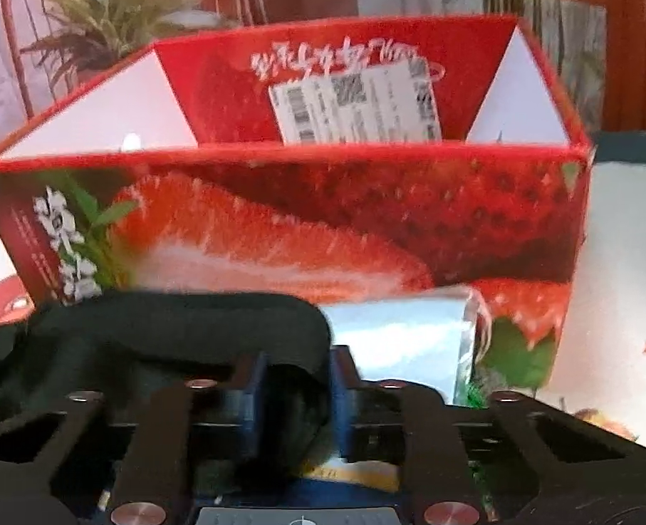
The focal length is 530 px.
Pixel [217, 96] lies at roughly 17.4 in from the camera.
Pixel [452, 297] lies at roughly 8.3 in from the camera.
Pixel [421, 238] lies at roughly 8.2 in from the camera.
Pixel [437, 159] lies at roughly 7.3 in from the camera.
Pixel [464, 204] lies at roughly 7.6 in from the camera.
Pixel [558, 194] lies at roughly 7.1 in from the camera.
The distance from the camera to pixel [549, 280] is 8.1 in.
The estimated distance from pixel [452, 297] to pixel [437, 159] is 2.3 in.
